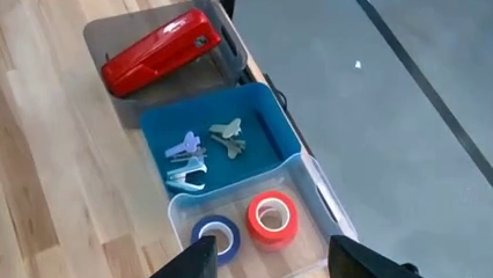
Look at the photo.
(1) Quick one: depth of the red tape roll at x=271, y=204, in centimetres? Answer in a sentence.
Solution: Measured from the camera, the red tape roll at x=271, y=204 is 47.5cm away.
(2) Let's figure out how wide the red tape roll at x=271, y=204 is. In centimetres, please. Answer in a sentence.
Solution: Side to side, the width of the red tape roll at x=271, y=204 is about 6.5cm.
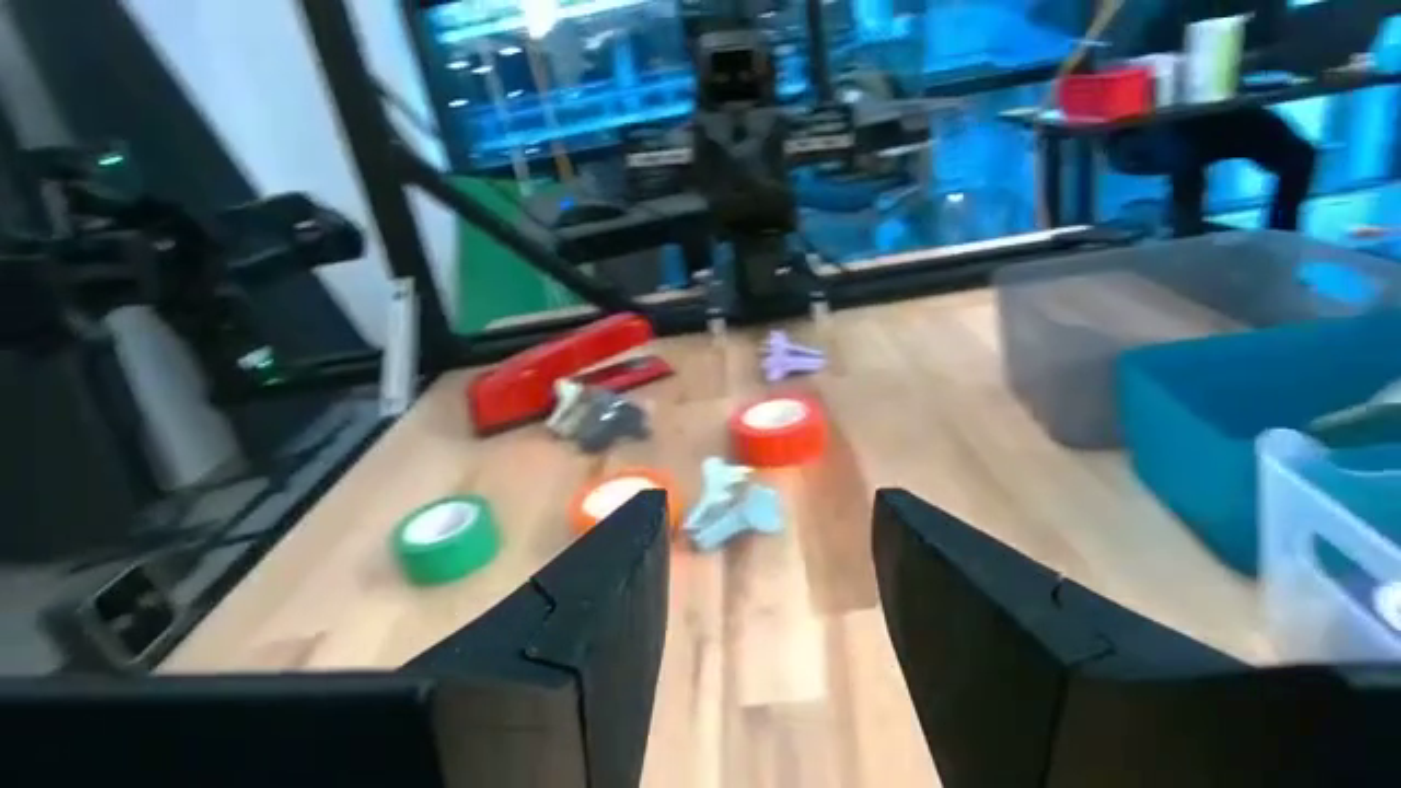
(3) Quick one: depth of the red stapler, in centimetres? Answer in a sentence.
Solution: Measured from the camera, the red stapler is 60.7cm away.
(4) Let's figure out how wide the orange tape at x=780, y=423 is. In centimetres, please. Answer in a sentence.
Solution: Side to side, the width of the orange tape at x=780, y=423 is about 6.6cm.
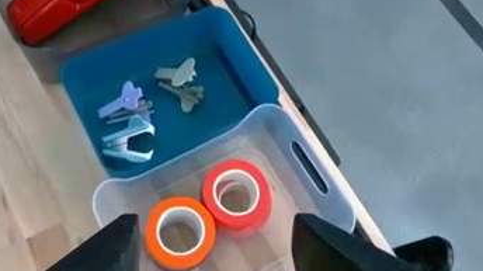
(5) Quick one: depth of the red tape roll at x=235, y=174, in centimetres? Answer in a sentence.
Solution: Measured from the camera, the red tape roll at x=235, y=174 is 42.3cm away.
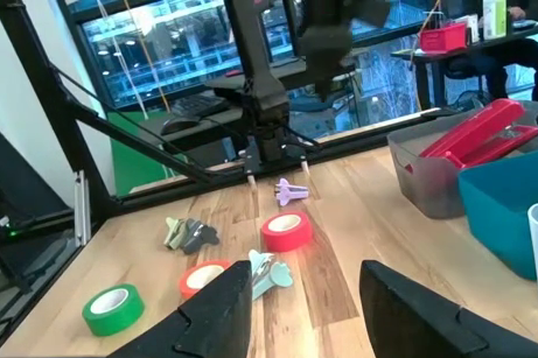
(6) Quick one: depth of the red tape roll at x=287, y=227, in centimetres? Answer in a sentence.
Solution: Measured from the camera, the red tape roll at x=287, y=227 is 49.1cm away.
